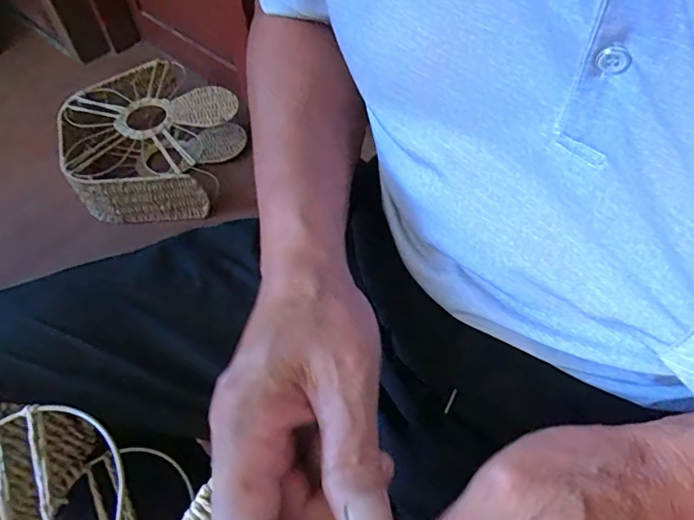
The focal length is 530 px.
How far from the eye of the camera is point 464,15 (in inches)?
9.59

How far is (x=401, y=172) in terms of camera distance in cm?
32.4

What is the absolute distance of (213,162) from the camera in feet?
3.585

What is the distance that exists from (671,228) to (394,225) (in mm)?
165

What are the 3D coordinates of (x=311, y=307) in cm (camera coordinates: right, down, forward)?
(-1.6, 2.2, 24.0)

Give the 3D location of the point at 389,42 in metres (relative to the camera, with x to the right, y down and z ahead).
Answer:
(0.022, -0.115, 0.280)

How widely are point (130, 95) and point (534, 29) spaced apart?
105.5 cm

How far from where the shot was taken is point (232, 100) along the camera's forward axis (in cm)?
105.7

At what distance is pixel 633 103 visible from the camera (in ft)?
0.645

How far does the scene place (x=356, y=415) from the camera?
220mm

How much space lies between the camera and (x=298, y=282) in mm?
253

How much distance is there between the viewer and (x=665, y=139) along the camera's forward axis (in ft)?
0.627

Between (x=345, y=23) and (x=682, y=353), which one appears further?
(x=345, y=23)

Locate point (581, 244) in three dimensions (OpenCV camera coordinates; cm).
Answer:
(11.0, -0.7, 24.8)

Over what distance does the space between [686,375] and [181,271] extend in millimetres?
311

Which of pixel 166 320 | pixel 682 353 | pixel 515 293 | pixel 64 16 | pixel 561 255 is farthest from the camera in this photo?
pixel 64 16

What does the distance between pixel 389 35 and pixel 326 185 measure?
9.0 centimetres

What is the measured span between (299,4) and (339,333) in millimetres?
236

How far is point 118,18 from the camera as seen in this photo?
4.478 ft

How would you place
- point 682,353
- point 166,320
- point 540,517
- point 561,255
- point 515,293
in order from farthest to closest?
point 166,320, point 515,293, point 561,255, point 682,353, point 540,517

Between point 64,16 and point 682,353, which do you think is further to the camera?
point 64,16

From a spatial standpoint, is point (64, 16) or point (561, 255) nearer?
point (561, 255)

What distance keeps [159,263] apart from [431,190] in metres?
0.210
